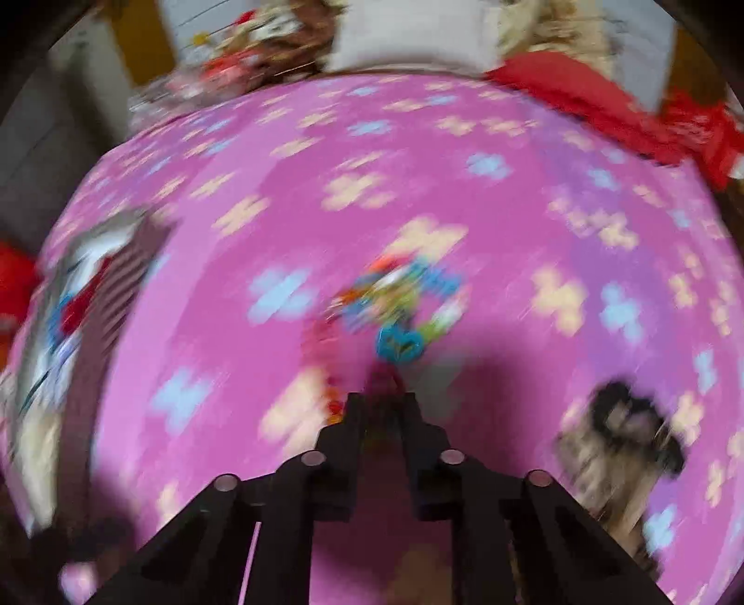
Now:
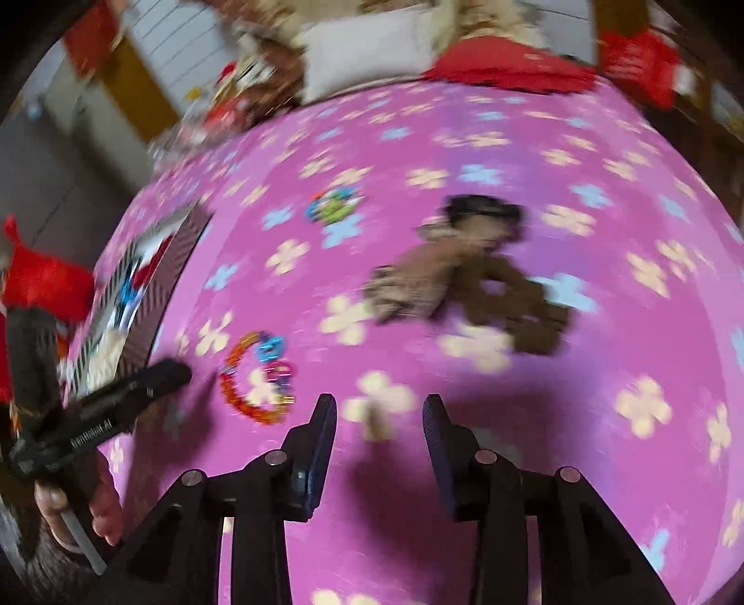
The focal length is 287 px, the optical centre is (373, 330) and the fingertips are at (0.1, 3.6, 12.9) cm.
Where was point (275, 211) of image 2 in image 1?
[278, 275]
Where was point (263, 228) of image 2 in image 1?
[253, 312]
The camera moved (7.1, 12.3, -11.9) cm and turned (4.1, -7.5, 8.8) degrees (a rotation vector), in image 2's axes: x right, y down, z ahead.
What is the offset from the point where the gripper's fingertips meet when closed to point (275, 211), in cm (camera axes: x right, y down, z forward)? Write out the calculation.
Match in image 1: (278, 275)
Lens distortion: too large to triangulate
Depth ≈ 29.6 cm
Right of the camera ≈ -11.2 cm
Down from the camera ≈ -13.6 cm
From the fingertips = (right, down, depth) - fingertips = (-11.2, -13.6, 29.6) - (0.1, 3.6, 12.9) = (-11.3, -17.2, 16.7) cm
Between the fingers? no
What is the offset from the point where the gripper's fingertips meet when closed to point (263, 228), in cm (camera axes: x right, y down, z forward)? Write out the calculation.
Match in image 1: (253, 312)
Lens distortion: too large to triangulate
Depth ≈ 28.7 cm
Right of the camera ≈ -12.2 cm
Down from the camera ≈ -11.3 cm
From the fingertips = (right, down, depth) - fingertips = (-12.2, -11.3, 28.7) - (0.1, 3.6, 12.9) = (-12.3, -14.9, 15.8) cm
Between the fingers? no
